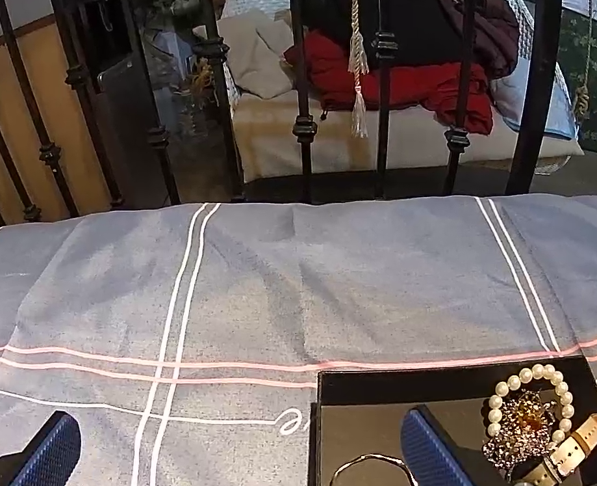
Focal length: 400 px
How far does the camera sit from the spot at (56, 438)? 7.6 cm.
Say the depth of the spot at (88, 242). 38.1 cm.
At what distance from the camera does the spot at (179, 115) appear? 170.3 cm.
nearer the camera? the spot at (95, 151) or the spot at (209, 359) The spot at (209, 359).
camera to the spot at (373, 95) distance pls 100.9 cm.
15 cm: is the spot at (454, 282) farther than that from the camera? Yes.
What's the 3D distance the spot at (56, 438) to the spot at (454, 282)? 32.3 cm.
